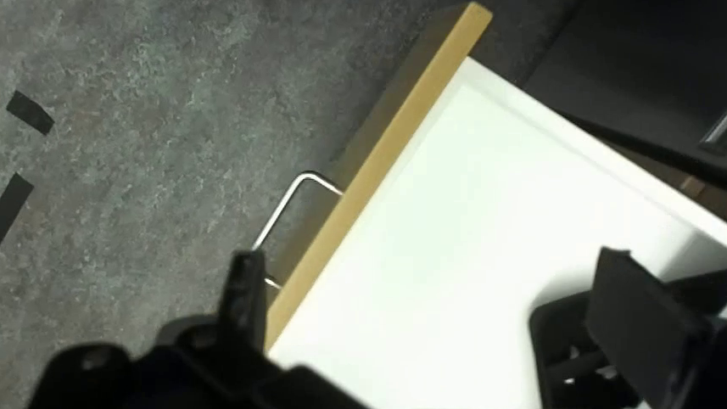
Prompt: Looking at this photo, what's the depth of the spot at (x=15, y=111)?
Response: From the lens, the spot at (x=15, y=111) is about 125.0 centimeters away.

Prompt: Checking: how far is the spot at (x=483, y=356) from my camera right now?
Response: From the lens, the spot at (x=483, y=356) is about 60.5 centimeters away.

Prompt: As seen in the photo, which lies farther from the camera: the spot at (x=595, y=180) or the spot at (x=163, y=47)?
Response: In terms of distance to the camera, between the spot at (x=595, y=180) and the spot at (x=163, y=47) the larger belongs to the spot at (x=163, y=47).

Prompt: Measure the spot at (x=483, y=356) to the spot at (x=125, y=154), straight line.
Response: The spot at (x=483, y=356) and the spot at (x=125, y=154) sit about 94.8 centimeters from each other.

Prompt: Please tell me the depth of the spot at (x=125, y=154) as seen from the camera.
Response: In this image, the depth of the spot at (x=125, y=154) is roughly 128.0 centimeters.

